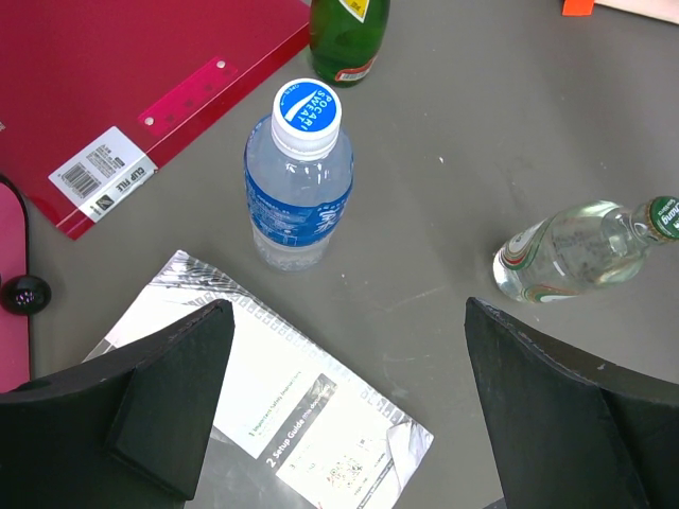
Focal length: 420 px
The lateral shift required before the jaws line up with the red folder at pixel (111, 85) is 8.5 inches to the left.
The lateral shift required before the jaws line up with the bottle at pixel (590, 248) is 6.4 inches to the right.
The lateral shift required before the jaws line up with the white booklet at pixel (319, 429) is 0.8 inches to the left.
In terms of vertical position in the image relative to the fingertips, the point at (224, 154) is further up.
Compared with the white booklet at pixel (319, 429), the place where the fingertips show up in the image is higher.
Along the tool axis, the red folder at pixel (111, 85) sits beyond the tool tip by 10.9 inches.
